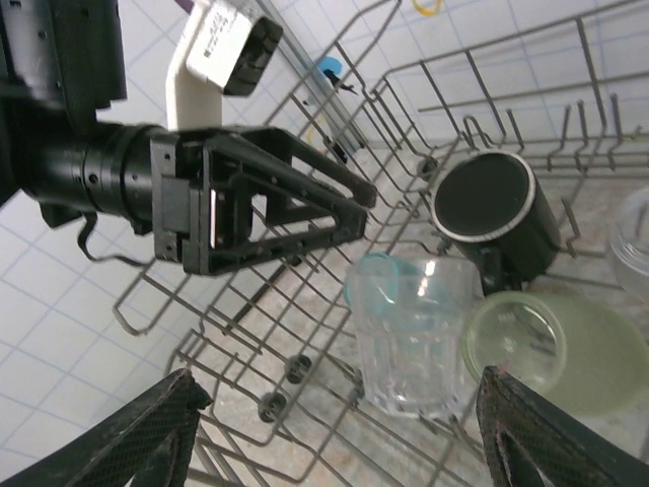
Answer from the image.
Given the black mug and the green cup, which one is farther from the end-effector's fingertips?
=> the black mug
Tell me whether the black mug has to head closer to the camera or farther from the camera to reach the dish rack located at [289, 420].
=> farther
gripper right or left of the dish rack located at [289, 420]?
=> right
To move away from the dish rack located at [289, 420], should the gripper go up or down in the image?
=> up
